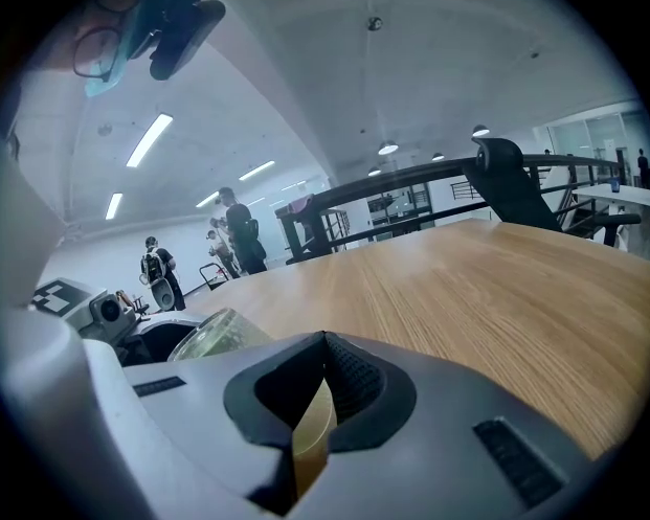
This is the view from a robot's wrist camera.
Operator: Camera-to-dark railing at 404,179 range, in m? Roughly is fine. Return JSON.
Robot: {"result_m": 0.6}
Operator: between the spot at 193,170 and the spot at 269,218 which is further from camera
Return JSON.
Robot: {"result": "spot at 269,218"}
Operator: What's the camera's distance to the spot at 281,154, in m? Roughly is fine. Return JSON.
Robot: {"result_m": 3.9}
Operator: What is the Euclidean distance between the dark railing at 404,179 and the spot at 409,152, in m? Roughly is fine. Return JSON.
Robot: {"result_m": 5.7}
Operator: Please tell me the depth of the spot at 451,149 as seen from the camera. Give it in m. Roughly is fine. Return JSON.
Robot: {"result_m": 3.7}
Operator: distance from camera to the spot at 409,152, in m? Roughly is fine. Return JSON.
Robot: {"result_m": 4.4}
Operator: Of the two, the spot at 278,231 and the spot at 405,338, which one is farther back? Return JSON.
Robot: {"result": "spot at 278,231"}
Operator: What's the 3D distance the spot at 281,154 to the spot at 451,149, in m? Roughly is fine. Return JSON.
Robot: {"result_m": 5.5}
